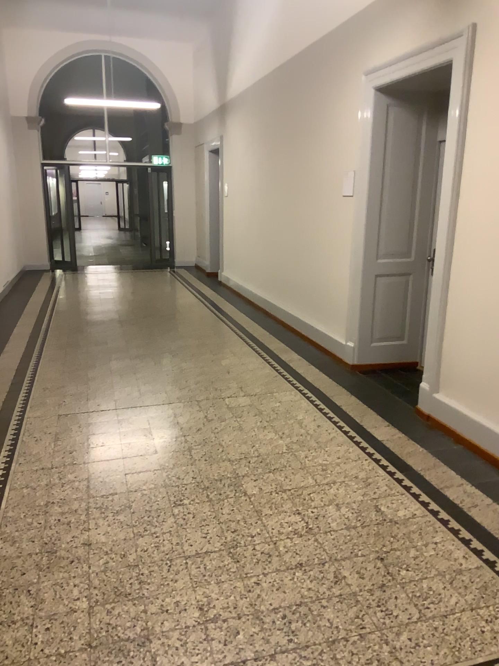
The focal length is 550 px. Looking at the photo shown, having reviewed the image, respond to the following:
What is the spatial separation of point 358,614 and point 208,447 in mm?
1536

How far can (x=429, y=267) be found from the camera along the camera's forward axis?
194 inches

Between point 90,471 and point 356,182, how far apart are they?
3.12 m

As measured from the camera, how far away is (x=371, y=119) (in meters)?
4.45

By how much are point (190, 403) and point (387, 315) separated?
1.98 meters

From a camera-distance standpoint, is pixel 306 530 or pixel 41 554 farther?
pixel 306 530

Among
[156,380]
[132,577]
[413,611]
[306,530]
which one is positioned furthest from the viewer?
[156,380]

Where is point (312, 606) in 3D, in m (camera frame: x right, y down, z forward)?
(0.24, 1.06, 2.09)

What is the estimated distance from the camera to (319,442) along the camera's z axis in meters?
3.49

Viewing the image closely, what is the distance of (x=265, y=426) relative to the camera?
3717 mm

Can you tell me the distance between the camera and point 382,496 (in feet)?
9.37

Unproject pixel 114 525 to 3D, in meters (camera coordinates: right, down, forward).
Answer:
(-0.63, 0.94, 2.58)

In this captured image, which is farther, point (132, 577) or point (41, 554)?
point (41, 554)

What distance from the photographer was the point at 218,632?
197 centimetres

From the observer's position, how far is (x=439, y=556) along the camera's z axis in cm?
238

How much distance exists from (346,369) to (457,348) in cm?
148

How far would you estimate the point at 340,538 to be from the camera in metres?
2.50

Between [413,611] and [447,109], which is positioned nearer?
[413,611]

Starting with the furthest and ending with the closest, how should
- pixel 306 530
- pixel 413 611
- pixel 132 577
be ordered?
pixel 306 530 > pixel 132 577 > pixel 413 611

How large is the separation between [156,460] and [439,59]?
3.11m

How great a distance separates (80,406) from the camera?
4.02 m

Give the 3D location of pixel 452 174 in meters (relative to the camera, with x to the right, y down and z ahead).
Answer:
(1.30, -0.96, 3.51)

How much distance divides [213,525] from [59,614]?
78cm
